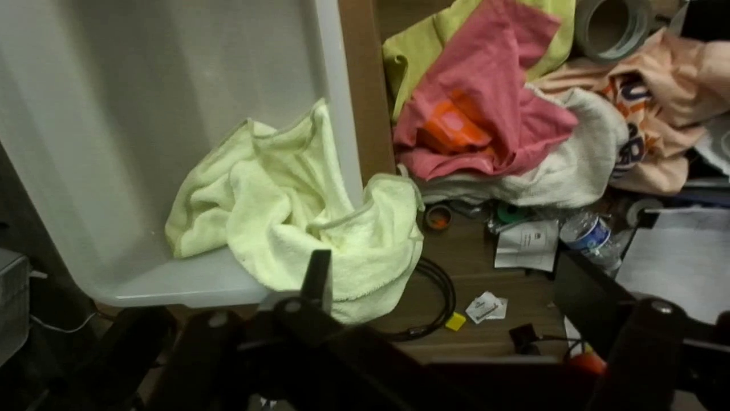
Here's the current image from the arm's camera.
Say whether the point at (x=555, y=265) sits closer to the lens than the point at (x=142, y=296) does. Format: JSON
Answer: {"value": false}
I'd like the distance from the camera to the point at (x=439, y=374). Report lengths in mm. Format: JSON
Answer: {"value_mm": 84}
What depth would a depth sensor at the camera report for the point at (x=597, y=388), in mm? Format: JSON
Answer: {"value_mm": 76}
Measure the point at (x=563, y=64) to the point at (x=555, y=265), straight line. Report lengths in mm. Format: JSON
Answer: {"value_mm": 349}
